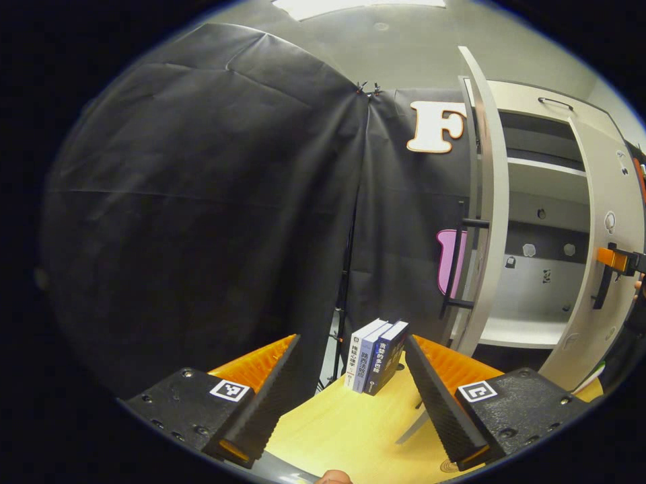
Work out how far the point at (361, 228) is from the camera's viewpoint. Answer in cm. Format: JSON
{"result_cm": 75.6}
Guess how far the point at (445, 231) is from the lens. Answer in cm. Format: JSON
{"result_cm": 63.3}
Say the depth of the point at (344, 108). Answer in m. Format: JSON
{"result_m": 0.634}
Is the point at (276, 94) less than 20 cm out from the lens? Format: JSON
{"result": false}
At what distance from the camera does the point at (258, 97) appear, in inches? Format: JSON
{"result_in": 14.8}
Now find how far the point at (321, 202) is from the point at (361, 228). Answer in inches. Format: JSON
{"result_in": 8.0}
